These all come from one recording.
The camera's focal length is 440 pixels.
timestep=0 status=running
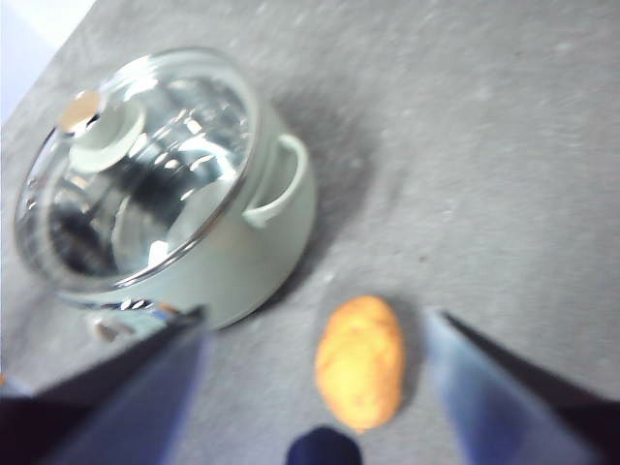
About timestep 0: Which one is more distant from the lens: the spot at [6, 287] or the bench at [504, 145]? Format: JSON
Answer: {"estimate": "spot at [6, 287]"}
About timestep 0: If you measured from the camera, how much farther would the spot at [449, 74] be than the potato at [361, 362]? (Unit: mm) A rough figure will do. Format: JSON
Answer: {"estimate_mm": 157}
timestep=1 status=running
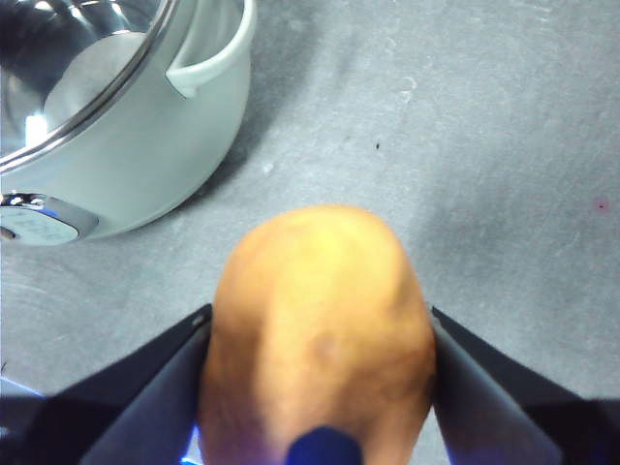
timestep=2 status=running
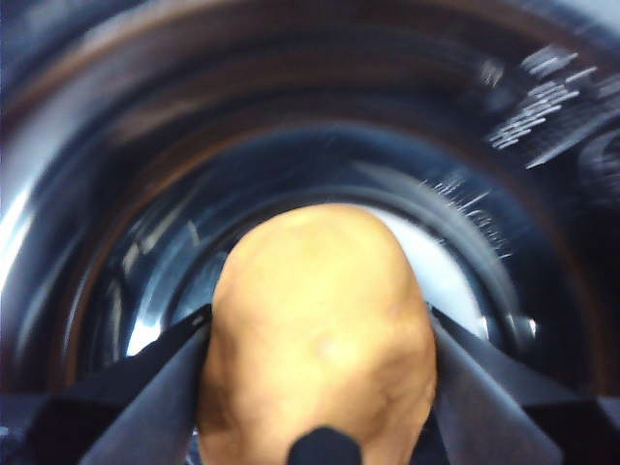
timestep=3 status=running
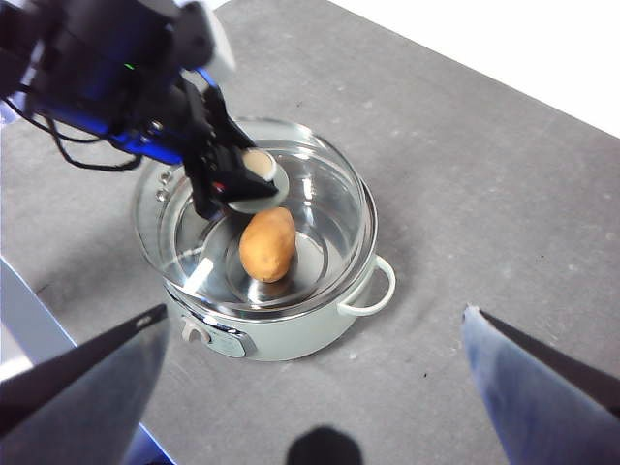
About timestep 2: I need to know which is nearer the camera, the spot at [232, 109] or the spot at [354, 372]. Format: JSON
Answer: {"estimate": "spot at [354, 372]"}
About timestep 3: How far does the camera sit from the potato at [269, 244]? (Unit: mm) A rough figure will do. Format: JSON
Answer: {"estimate_mm": 496}
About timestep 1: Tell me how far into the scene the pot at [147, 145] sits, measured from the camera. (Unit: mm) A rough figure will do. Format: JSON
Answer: {"estimate_mm": 251}
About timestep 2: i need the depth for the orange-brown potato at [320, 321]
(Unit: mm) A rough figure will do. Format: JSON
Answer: {"estimate_mm": 90}
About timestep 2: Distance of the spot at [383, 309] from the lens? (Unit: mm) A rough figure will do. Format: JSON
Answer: {"estimate_mm": 95}
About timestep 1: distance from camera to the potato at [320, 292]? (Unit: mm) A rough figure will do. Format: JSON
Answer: {"estimate_mm": 91}
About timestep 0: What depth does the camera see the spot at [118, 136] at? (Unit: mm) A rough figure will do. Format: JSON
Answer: {"estimate_mm": 329}
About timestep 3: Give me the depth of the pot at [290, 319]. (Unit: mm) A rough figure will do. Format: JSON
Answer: {"estimate_mm": 417}
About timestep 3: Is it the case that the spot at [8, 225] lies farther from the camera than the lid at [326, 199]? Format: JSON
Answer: {"estimate": true}
